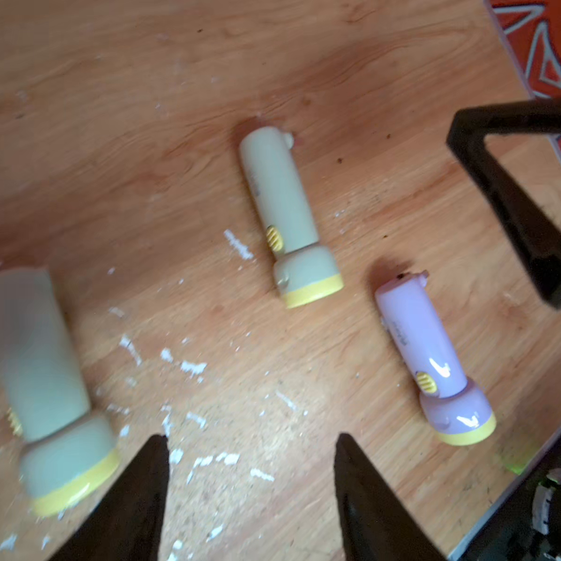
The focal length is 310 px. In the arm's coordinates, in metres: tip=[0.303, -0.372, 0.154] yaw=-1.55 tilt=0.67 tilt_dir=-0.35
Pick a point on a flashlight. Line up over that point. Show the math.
Flashlight: pixel (307, 273)
Spot straight below the gripper: (197, 377)
Gap right in the picture ≈ 0.066 m
Gap up in the picture ≈ 0.066 m
Picture right, in the arm's axes = (cos(yaw), sin(yaw)) = (cos(-1.55), sin(-1.55)) = (0.021, -1.000)
Picture up, in the arm's axes = (-sin(yaw), cos(yaw)) = (1.000, 0.021)
Move = gap right × picture right + gap up × picture up = 0.066 × (0.021, -1.000) + 0.066 × (1.000, 0.021) = (0.067, -0.065) m
Target = tip + move = (0.303, -0.372) + (0.067, -0.065) = (0.370, -0.437) m
Length of the move = √(0.067² + (-0.065)²) = 0.093 m
Already lined up (within 0.02 m)? 0.093 ≥ 0.02, so no
